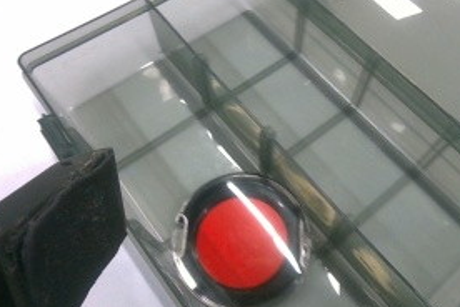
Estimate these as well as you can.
Q1. How wide is the round red button, for grasping purposes?
a. 1.9 cm
b. 3.4 cm
A1. b. 3.4 cm

